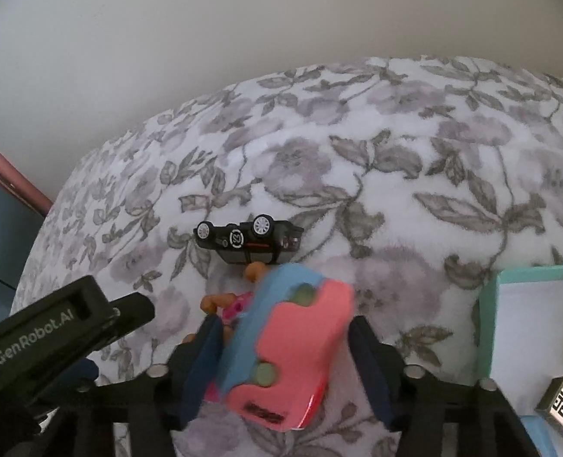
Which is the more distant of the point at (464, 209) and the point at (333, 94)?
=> The point at (333, 94)
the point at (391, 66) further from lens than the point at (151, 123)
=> No
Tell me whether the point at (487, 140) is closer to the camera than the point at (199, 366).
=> No
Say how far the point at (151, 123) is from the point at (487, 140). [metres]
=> Approximately 0.50 m
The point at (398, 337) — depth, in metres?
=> Approximately 0.12 m
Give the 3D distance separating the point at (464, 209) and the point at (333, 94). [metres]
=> Approximately 0.18 m
